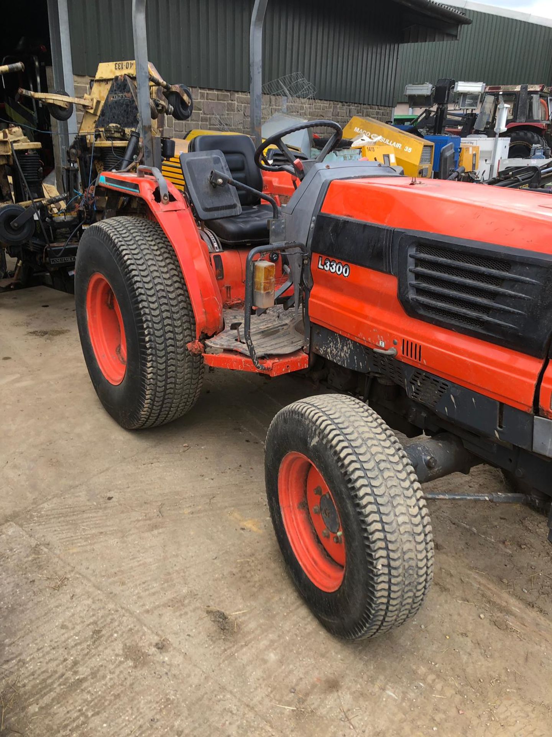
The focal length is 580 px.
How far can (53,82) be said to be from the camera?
23.9 ft

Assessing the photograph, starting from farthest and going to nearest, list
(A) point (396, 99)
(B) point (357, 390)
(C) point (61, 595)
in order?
(A) point (396, 99) → (B) point (357, 390) → (C) point (61, 595)

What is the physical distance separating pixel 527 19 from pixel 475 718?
29.8 meters

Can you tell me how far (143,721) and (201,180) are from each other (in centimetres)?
219

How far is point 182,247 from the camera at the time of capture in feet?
8.73

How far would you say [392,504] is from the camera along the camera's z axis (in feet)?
5.34

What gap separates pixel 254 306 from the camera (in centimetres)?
251

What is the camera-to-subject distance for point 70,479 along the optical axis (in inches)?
106

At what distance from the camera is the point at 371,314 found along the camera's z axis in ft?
6.59

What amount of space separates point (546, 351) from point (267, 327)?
4.54ft

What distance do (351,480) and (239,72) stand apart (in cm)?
872

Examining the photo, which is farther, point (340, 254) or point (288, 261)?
point (288, 261)

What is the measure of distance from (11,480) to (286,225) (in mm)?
1685

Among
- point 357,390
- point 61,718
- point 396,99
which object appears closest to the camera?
point 61,718

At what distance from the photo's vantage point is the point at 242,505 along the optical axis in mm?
2547

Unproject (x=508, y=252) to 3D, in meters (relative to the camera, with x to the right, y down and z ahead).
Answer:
(0.63, -0.32, 1.58)

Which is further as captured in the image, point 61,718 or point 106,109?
point 106,109

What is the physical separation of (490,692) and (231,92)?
29.4ft

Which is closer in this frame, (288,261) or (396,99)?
(288,261)

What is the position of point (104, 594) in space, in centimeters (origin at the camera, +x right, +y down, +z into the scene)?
(-59, 78, 203)

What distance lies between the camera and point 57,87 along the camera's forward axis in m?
7.06

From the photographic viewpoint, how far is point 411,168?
7.89m

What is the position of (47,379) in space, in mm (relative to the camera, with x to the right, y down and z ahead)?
(-1446, 72, 3705)
